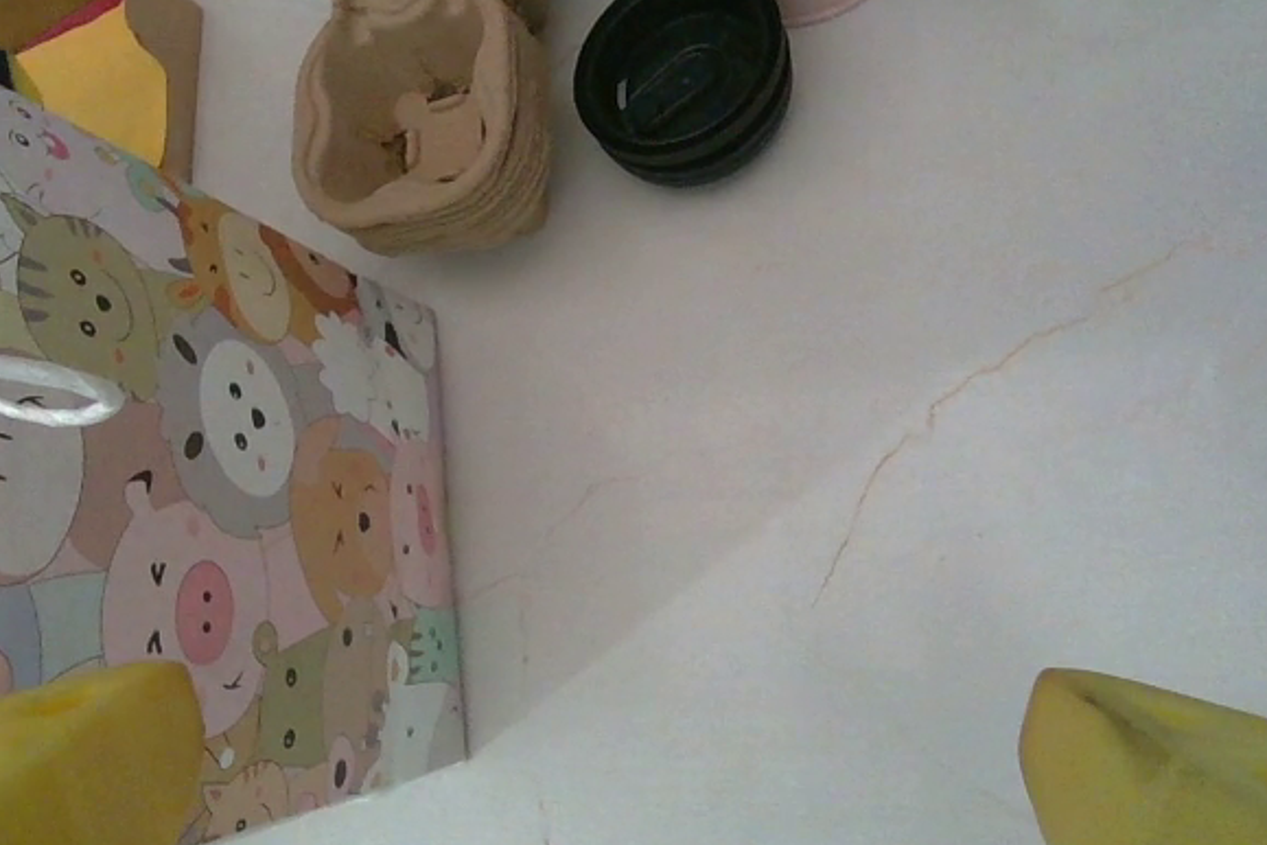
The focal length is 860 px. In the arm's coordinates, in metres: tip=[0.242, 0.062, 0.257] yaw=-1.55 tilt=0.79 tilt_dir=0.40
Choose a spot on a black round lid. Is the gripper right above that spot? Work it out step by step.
Black round lid: at (683, 62)
Where the gripper would land: (840, 652)
Gap right in the image ≈ -0.047 m
Gap up in the image ≈ 0.243 m
Image right, in the arm's axes = (cos(yaw), sin(yaw)) = (cos(-1.55), sin(-1.55)) = (0.021, -1.000)
Image up, in the arm's axes = (-sin(yaw), cos(yaw)) = (1.000, 0.021)
Move = gap right * image right + gap up * image up = -0.047 * (0.021, -1.000) + 0.243 * (1.000, 0.021) = (0.242, 0.052) m
Target = tip + move = (0.242, 0.062) + (0.242, 0.052) = (0.484, 0.114) m
Length of the move = sqrt(0.242^2 + 0.052^2) = 0.248 m
Lined up (within 0.02 m)? 0.248 >= 0.02, so no
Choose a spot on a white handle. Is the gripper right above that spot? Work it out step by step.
White handle: at (75, 417)
Where the gripper would land: (840, 652)
Gap right in the image ≈ -0.143 m
Gap up in the image ≈ 0.053 m
Image right, in the arm's axes = (cos(yaw), sin(yaw)) = (cos(-1.55), sin(-1.55)) = (0.021, -1.000)
Image up, in the arm's axes = (-sin(yaw), cos(yaw)) = (1.000, 0.021)
Move = gap right * image right + gap up * image up = -0.143 * (0.021, -1.000) + 0.053 * (1.000, 0.021) = (0.050, 0.144) m
Target = tip + move = (0.242, 0.062) + (0.050, 0.144) = (0.292, 0.206) m
Length of the move = sqrt(0.050^2 + 0.144^2) = 0.152 m
Lined up (within 0.02 m)? 0.152 >= 0.02, so no
